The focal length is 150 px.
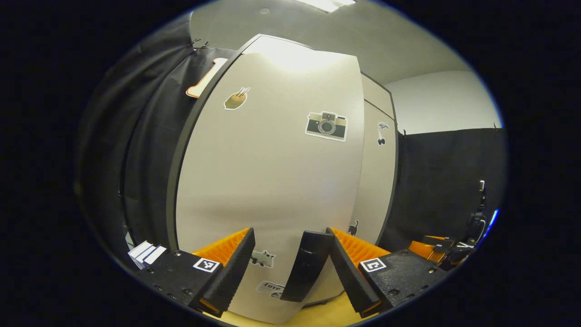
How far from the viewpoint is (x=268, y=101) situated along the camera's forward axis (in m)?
0.178

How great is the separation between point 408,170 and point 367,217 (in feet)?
2.377

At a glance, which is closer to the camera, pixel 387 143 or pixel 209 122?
pixel 209 122

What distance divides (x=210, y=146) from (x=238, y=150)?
40 millimetres

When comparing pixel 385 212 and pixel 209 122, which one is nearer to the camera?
pixel 209 122

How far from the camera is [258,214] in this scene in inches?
6.02

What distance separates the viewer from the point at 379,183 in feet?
0.967

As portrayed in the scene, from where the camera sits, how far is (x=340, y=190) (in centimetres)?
16.2

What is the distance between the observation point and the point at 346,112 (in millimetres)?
180

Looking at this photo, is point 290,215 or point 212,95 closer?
point 290,215

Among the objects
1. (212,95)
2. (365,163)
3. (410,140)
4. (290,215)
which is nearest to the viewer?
(290,215)

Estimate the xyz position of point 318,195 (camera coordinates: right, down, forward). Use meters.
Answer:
(0.033, 0.038, 0.160)

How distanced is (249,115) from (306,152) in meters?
0.091

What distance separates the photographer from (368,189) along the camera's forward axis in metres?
0.281

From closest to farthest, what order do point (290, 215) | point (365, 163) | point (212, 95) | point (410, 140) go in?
point (290, 215)
point (212, 95)
point (365, 163)
point (410, 140)

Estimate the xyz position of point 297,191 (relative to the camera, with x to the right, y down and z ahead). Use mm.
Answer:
(9, 33, 159)

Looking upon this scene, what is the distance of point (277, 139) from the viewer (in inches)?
6.65

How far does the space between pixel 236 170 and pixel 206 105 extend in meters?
0.126

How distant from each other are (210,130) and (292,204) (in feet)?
0.489

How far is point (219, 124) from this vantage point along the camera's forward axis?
17.0cm

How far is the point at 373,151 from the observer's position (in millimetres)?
295

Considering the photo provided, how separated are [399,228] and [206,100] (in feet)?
3.303

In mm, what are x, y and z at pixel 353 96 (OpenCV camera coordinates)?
(101, -122, 187)
